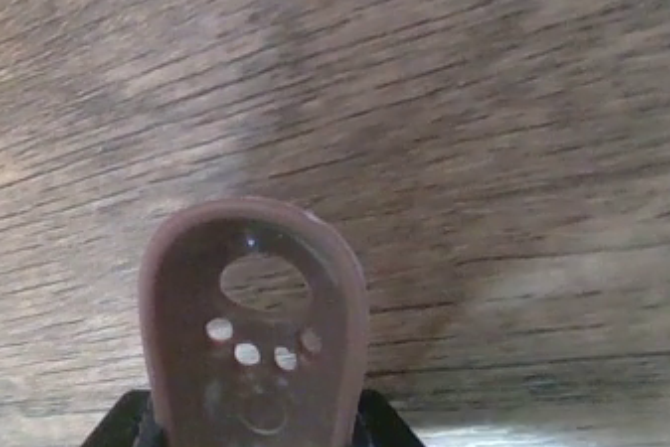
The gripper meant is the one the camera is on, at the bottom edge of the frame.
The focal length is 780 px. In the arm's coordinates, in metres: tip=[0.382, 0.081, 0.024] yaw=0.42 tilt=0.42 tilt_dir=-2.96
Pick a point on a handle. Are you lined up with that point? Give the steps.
Handle: at (255, 334)
Going straight down, the gripper lands at: (251, 434)
Error right in the picture ≈ 0.001 m
Error up in the picture ≈ 0.014 m
Picture right, in the arm's axes = (cos(yaw), sin(yaw)) = (cos(0.42), sin(0.42)) = (0.913, 0.408)
Picture up, in the arm's axes = (-sin(yaw), cos(yaw)) = (-0.408, 0.913)
Move = error right × picture right + error up × picture up = 0.001 × (0.913, 0.408) + 0.014 × (-0.408, 0.913) = (-0.005, 0.013) m
Target = tip + move = (0.382, 0.081) + (-0.005, 0.013) = (0.377, 0.094) m
Distance to move = √((-0.005)² + 0.013²) = 0.014 m
Lined up (within 0.02 m)? 0.014 < 0.02, so yes
